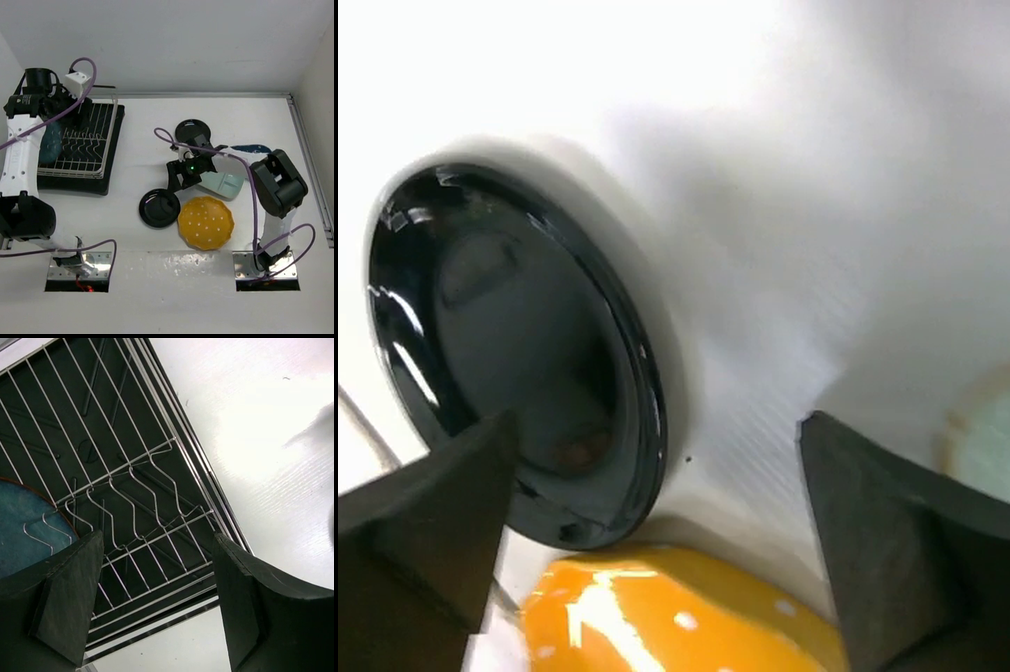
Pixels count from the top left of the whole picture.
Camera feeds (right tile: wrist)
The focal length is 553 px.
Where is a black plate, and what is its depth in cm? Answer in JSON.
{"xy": [513, 357], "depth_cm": 20.6}
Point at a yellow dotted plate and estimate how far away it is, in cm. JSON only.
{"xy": [674, 616], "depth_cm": 18.1}
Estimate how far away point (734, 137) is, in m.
0.136
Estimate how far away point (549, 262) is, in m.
0.176
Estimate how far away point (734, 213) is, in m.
0.143
